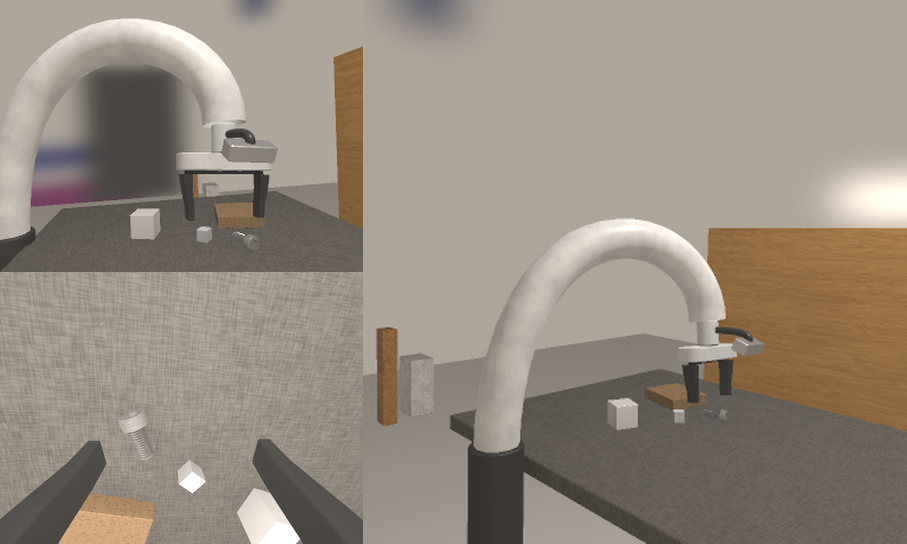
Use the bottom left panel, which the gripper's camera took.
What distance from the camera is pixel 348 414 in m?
0.186

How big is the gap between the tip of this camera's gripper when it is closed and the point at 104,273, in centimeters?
14.7

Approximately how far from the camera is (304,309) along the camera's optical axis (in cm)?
14.4

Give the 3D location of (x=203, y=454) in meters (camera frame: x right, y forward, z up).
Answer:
(0.026, 0.183, -0.054)

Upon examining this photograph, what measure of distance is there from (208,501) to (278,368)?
17.9 centimetres

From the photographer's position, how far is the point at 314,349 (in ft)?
0.516

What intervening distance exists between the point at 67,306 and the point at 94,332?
2.6 centimetres

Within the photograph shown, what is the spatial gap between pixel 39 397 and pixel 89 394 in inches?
1.71

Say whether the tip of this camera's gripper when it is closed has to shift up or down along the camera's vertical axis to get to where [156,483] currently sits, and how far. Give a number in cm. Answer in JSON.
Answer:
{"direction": "down", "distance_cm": 5.8}

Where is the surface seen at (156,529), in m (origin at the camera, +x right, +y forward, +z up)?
(-0.034, 0.214, -0.165)

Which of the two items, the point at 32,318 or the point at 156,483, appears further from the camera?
the point at 156,483

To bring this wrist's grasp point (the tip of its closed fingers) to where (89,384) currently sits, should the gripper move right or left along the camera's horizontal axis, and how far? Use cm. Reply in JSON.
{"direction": "left", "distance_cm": 8.3}

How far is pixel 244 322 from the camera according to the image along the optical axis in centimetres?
14.3

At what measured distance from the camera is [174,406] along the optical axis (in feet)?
0.528

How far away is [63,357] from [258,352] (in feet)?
0.579

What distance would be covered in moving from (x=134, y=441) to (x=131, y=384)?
53 mm

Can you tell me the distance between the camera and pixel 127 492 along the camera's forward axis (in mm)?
189

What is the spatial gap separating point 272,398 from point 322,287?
104 mm

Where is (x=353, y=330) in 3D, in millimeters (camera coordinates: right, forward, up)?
(168, 155, 75)

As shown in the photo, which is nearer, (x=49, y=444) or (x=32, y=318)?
(x=32, y=318)

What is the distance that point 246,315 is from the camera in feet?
0.463

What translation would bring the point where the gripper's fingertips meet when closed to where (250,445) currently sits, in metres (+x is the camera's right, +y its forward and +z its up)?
(0.082, 0.071, -0.012)

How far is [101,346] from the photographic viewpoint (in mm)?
137

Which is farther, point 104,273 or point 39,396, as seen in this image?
point 39,396

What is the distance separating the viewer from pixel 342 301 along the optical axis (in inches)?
5.73
